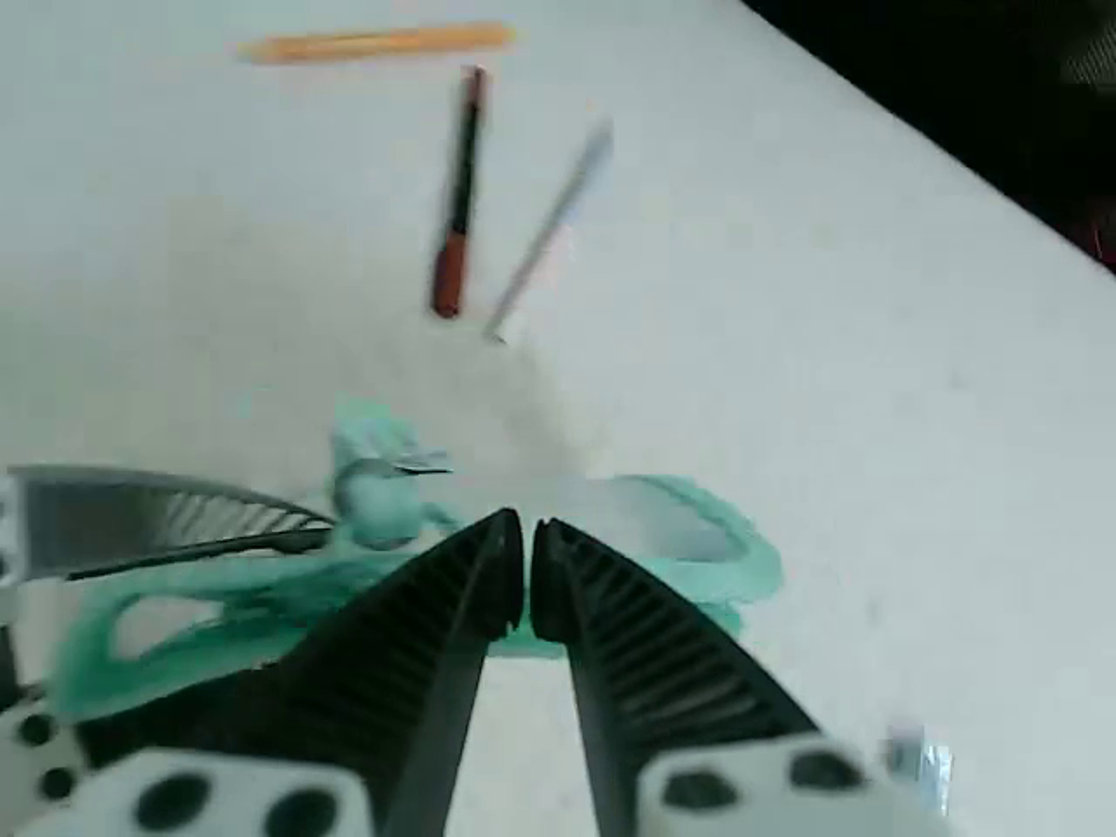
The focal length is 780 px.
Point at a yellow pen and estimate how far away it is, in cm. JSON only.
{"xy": [375, 40], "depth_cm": 40.4}
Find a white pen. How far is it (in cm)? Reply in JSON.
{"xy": [551, 234], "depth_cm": 39.2}
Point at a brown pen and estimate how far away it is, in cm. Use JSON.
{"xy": [457, 197], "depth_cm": 38.5}
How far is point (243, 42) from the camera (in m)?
0.40
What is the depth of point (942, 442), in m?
0.40
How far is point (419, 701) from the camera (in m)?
0.09
